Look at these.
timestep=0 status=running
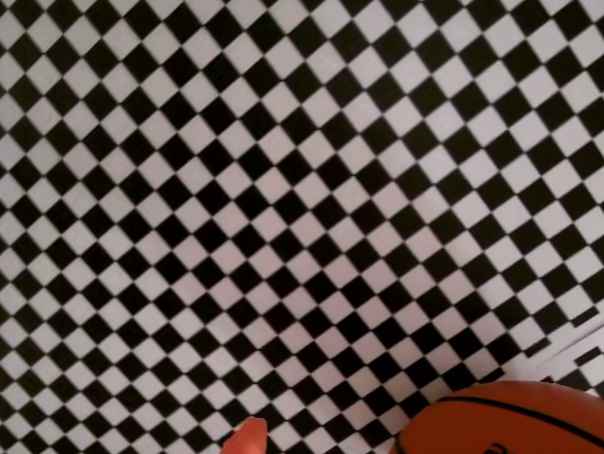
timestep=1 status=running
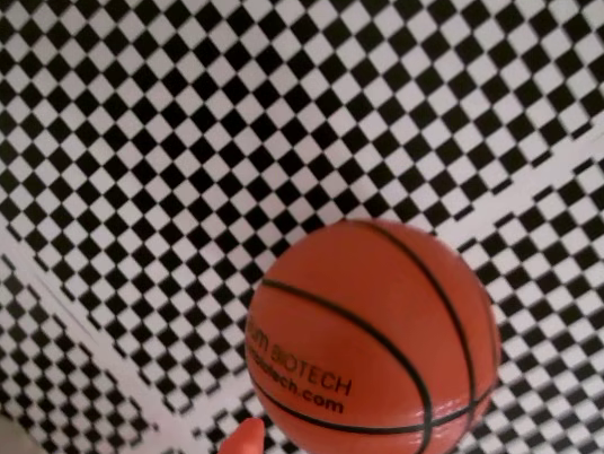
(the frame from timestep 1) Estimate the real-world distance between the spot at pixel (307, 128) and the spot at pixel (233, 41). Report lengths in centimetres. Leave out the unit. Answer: 3.3
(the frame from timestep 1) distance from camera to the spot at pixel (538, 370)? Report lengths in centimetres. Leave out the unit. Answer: 14.0
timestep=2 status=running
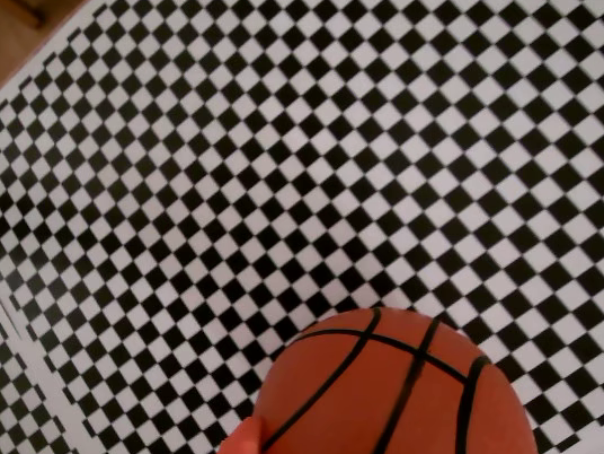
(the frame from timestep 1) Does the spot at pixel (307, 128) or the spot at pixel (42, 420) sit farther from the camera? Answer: spot at pixel (42, 420)
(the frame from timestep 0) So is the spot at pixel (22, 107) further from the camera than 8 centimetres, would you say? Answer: yes
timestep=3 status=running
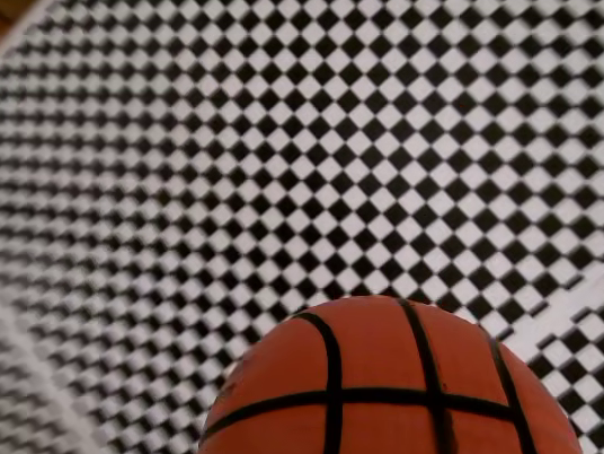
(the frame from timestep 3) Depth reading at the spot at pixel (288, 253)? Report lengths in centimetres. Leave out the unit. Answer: 14.5
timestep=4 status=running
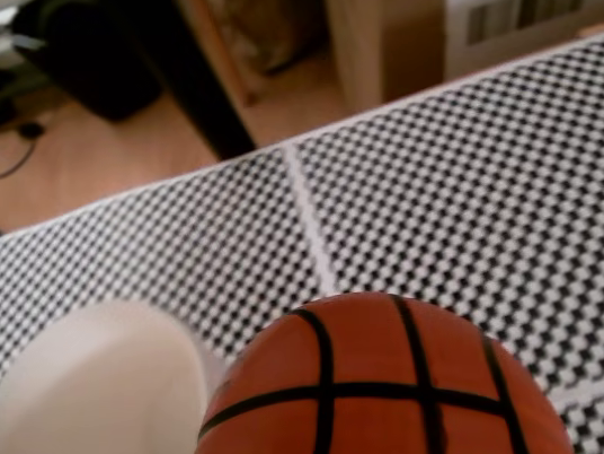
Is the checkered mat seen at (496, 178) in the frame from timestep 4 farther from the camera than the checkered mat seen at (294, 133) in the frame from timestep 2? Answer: yes
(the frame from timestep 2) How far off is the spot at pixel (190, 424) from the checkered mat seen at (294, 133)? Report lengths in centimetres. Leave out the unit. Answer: 11.9
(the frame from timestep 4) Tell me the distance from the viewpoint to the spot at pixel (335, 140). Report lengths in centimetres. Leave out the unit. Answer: 27.2
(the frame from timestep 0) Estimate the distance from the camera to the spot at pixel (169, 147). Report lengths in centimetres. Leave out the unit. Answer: 11.6
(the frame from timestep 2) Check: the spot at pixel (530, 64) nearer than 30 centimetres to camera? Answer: yes
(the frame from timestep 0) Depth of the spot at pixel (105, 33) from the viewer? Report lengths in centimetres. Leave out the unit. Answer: 11.1
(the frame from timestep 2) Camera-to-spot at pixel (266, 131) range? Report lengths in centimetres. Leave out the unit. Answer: 14.9
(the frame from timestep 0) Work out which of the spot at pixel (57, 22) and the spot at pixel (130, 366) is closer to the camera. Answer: spot at pixel (57, 22)
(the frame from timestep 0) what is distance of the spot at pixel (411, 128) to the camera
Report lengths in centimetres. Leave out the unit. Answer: 11.1
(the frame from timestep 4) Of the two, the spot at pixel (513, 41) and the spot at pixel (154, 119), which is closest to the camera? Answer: spot at pixel (513, 41)
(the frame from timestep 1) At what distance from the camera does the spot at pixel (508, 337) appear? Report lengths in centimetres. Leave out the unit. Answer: 13.7
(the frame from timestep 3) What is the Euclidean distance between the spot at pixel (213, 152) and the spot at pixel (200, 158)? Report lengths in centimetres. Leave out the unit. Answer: 0.5
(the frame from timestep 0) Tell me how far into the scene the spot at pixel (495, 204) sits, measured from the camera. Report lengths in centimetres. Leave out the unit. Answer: 11.4
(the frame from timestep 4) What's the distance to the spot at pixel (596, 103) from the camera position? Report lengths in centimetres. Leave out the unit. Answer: 24.9
